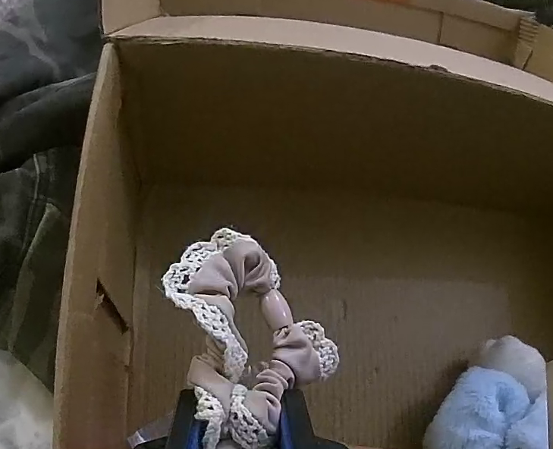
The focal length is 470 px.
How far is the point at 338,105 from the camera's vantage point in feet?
0.628

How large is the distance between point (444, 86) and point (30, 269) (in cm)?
19.9

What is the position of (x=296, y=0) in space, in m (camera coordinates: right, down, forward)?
(0.017, -0.165, 0.315)

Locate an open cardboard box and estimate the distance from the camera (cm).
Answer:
[398, 129], 20.7 cm

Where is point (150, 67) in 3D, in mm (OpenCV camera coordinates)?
(-46, -60, 164)

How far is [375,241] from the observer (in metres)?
0.255

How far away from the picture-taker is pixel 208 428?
99mm

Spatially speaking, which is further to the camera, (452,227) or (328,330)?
(452,227)

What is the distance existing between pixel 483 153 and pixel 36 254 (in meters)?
0.225

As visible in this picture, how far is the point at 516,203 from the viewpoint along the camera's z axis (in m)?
0.270

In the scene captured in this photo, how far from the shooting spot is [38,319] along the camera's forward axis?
19.6 cm

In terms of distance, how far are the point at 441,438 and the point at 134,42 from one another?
210 millimetres

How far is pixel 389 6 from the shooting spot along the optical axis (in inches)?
12.75

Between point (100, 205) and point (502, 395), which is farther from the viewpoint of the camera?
point (502, 395)

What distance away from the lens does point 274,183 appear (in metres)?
0.253

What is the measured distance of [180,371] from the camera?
0.207 meters

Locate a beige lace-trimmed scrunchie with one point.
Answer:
(239,326)

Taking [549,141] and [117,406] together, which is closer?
[117,406]

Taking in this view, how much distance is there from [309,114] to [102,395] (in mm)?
140
